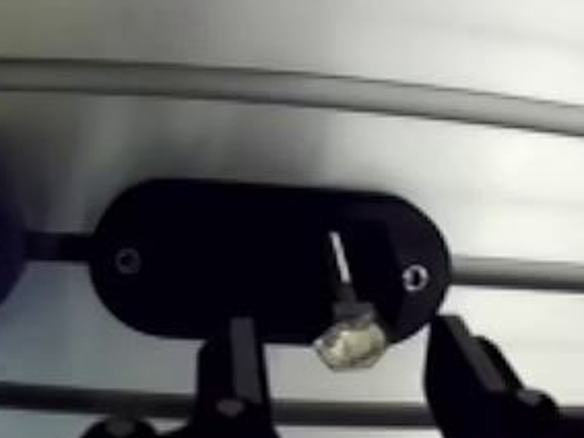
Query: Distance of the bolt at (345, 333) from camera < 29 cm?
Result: Yes
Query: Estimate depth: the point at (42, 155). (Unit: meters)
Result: 0.219
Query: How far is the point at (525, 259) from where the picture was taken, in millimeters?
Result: 242
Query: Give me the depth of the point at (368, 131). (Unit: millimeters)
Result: 227
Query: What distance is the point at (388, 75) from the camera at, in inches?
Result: 8.8
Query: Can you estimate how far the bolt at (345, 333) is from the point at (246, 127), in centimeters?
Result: 7.0
